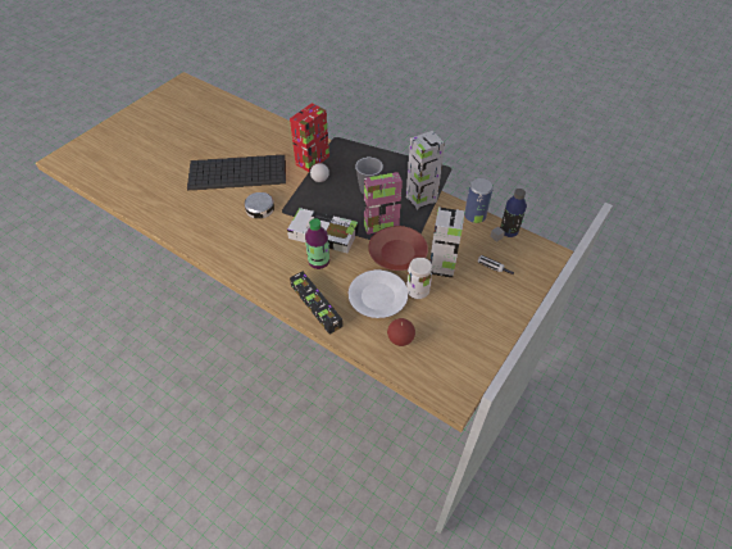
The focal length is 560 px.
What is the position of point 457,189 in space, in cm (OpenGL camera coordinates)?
(46.5, 43.6, -288.3)

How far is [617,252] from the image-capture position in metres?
2.616

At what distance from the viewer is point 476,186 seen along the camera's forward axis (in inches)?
61.98

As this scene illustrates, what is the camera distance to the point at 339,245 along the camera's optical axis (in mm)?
1567

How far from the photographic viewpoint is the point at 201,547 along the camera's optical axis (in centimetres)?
182.2

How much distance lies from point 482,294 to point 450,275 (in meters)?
0.100

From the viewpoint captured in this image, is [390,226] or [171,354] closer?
[390,226]

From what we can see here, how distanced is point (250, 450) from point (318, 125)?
1.162 m

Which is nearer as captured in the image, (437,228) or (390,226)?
(437,228)

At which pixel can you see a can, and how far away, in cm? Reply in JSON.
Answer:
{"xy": [478, 200], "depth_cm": 158.1}

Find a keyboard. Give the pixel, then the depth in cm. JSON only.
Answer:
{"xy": [236, 172], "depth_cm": 176.9}

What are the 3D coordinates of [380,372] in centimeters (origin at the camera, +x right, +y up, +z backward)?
(3.4, -23.5, -134.5)

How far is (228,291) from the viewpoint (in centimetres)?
247.3

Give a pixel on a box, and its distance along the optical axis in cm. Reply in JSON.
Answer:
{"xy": [424, 169], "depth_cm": 157.8}

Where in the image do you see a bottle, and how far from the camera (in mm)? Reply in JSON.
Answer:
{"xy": [514, 213], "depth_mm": 1547}

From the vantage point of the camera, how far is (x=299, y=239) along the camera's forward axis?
1.603m

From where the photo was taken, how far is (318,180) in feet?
5.699

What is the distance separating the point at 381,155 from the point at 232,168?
1.564 feet

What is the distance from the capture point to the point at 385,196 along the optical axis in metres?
1.529

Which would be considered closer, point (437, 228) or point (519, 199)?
point (437, 228)

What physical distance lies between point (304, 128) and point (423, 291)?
61.3 centimetres
